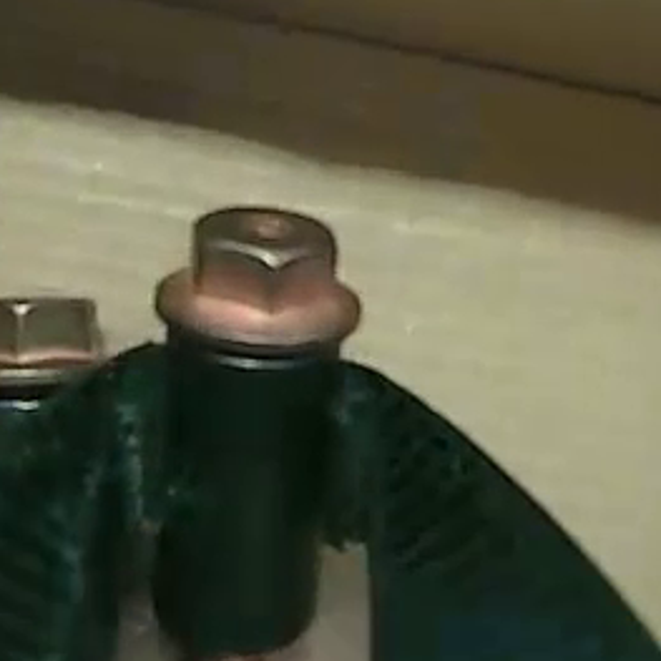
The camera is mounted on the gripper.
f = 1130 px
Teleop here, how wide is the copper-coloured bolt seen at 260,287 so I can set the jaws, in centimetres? Something like 1.8 centimetres.
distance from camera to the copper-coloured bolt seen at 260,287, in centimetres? It's roughly 11.7 centimetres from the lens.
